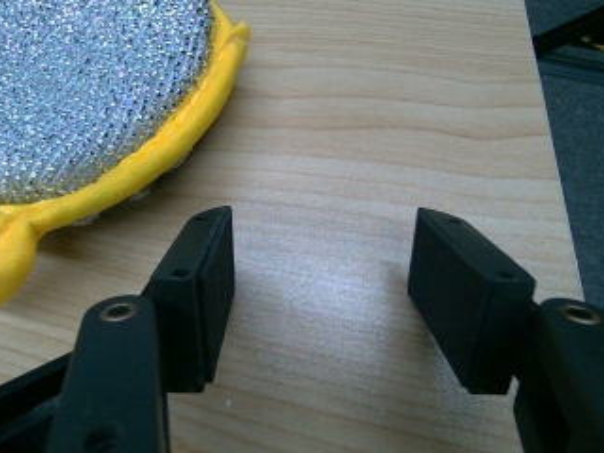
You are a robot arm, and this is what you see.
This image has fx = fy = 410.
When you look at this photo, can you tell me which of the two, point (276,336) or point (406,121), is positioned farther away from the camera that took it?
point (406,121)
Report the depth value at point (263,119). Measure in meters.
0.14
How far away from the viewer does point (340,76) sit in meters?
0.15
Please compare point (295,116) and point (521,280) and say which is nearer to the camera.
point (521,280)
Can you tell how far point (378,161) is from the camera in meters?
0.13
